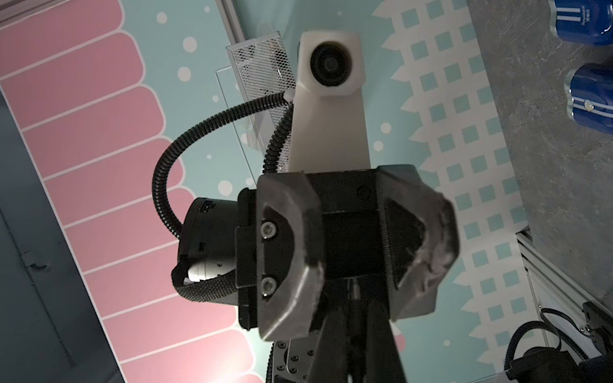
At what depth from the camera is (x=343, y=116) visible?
183 millimetres

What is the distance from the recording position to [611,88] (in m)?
0.230

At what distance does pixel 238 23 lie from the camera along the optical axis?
62.9 centimetres

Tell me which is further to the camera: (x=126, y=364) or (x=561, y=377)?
(x=126, y=364)

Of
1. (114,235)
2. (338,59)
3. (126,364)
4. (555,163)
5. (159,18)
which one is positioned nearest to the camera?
(338,59)

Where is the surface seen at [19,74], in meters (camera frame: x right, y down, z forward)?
(-0.587, -0.233, 0.750)

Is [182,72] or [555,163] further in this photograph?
[182,72]

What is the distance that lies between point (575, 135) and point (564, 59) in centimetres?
8.6

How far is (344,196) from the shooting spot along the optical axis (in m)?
0.176

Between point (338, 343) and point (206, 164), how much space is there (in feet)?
2.257

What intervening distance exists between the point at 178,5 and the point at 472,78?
604mm

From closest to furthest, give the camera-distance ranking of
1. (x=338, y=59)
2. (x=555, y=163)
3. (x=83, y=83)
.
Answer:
1. (x=338, y=59)
2. (x=555, y=163)
3. (x=83, y=83)

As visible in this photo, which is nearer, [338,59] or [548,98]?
[338,59]

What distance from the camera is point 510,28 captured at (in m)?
0.396

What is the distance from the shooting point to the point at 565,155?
372 mm

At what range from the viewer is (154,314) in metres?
0.835

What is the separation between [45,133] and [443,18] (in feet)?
2.808

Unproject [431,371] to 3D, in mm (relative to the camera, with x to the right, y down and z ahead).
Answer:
(287, 373, 756)

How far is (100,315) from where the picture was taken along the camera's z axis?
0.856 metres

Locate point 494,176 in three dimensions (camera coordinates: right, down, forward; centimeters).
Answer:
(38.9, -3.0, 63.4)

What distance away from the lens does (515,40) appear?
393mm

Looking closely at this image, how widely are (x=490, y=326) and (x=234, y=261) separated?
691 millimetres

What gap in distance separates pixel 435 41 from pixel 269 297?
0.614 m
